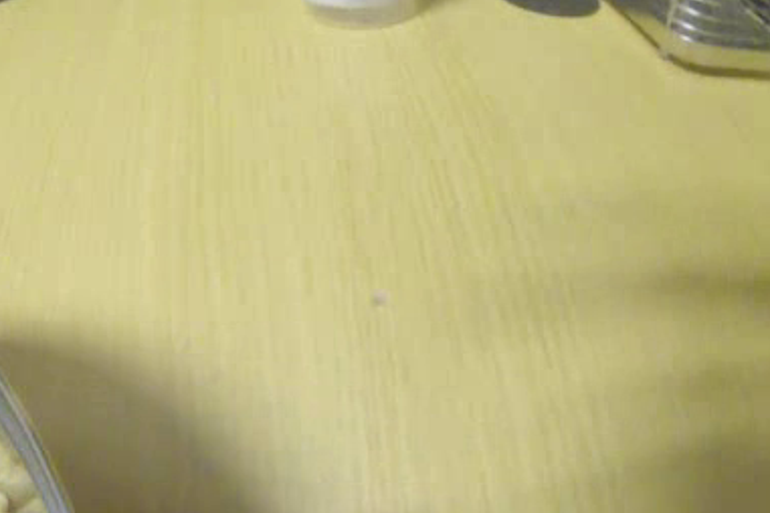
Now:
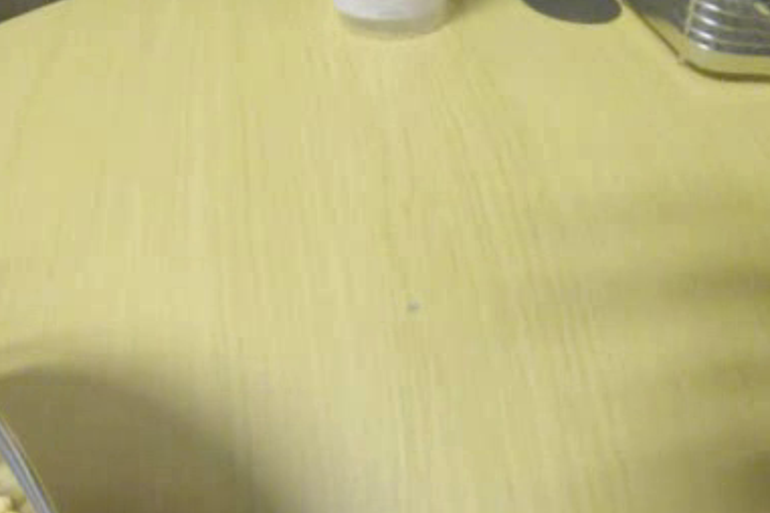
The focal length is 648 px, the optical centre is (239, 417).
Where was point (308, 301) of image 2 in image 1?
[265, 293]
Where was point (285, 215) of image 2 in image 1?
[243, 203]
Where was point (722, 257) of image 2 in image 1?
[705, 251]
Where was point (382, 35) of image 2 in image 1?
[350, 24]
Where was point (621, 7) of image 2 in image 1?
[600, 1]
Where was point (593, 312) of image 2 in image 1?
[571, 305]
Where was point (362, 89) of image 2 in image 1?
[328, 79]
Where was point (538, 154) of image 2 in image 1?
[511, 144]
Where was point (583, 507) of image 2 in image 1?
out of view
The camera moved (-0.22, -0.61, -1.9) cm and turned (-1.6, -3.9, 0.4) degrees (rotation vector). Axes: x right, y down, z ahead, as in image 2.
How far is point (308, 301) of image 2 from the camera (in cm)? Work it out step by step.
In image 1: (265, 293)
Lens distortion: too large to triangulate
Estimated depth ≈ 23.4 cm
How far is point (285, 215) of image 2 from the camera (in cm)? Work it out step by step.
In image 1: (243, 203)
Lens distortion: too large to triangulate
Estimated depth ≈ 25.1 cm
